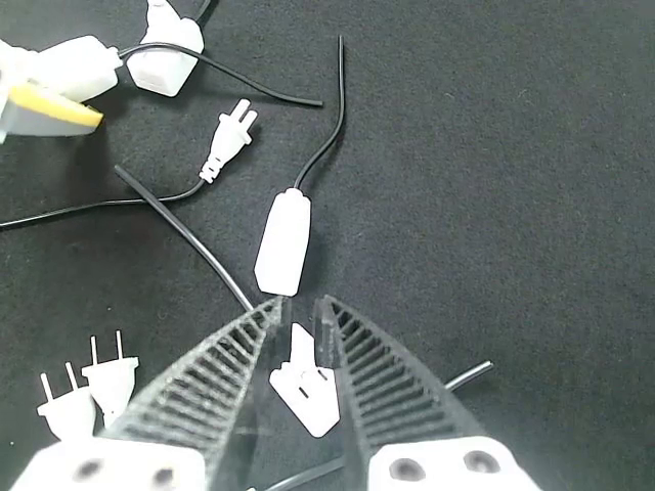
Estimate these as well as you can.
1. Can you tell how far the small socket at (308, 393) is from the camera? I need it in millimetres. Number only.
215
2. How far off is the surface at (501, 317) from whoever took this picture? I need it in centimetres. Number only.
24.5
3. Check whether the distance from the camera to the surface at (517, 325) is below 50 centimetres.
Yes
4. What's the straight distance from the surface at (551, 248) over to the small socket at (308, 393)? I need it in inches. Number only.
6.1
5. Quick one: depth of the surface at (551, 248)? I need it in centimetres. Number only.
25.8
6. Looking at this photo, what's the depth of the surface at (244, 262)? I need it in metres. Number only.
0.256
